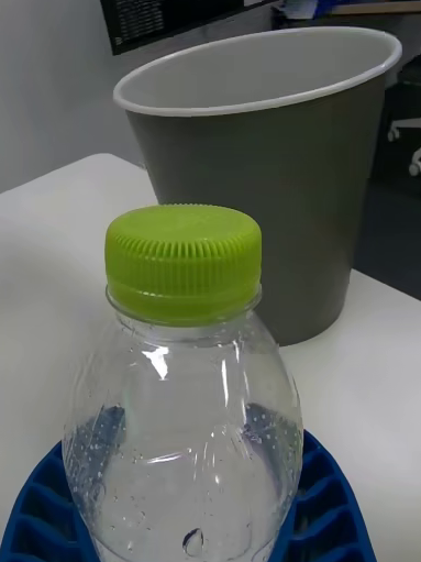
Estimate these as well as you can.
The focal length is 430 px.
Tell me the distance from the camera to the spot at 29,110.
153.6 cm
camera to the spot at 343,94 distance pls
25.4 cm
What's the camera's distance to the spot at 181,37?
176.7 cm
